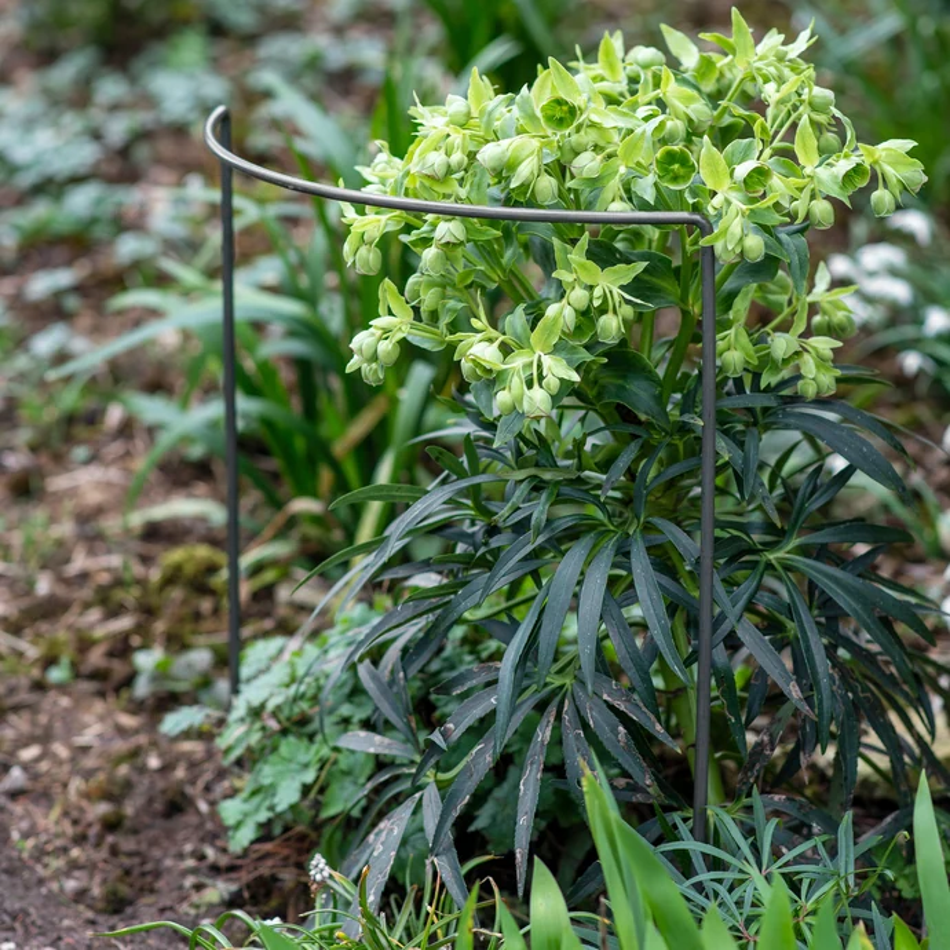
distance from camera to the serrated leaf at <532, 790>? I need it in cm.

129.6 centimeters

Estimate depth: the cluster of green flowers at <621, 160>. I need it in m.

1.251 meters

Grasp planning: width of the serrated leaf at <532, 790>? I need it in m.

0.015 meters

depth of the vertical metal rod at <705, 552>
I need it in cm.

127.1 centimeters

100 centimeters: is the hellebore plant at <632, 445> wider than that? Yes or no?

no

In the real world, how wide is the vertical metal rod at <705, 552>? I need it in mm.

9 millimeters

